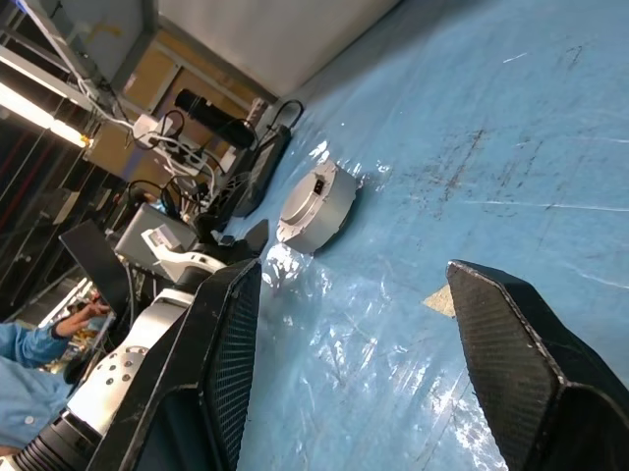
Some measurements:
The actual distance between the spot at pixel 436,404 and the spot at pixel 439,432 is close to 12 millimeters.
Between the spot at pixel 439,432 and the spot at pixel 411,179, the object deeper in the scene is the spot at pixel 411,179.
The direct distance between the spot at pixel 232,307 and the spot at pixel 347,352 works out to 192 millimeters.
Straight-line distance, the spot at pixel 198,257 to the spot at pixel 411,179: 208 millimeters.
